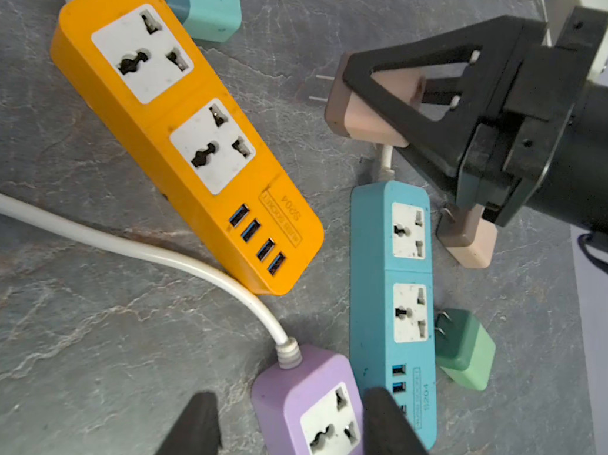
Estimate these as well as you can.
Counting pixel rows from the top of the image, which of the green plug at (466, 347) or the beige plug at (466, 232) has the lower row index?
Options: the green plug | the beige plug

the beige plug

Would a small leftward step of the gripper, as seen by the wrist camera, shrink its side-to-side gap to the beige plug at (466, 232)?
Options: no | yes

no

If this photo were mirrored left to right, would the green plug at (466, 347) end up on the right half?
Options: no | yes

no

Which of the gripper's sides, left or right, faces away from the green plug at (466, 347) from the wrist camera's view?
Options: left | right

left

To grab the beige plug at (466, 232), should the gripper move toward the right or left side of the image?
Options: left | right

right

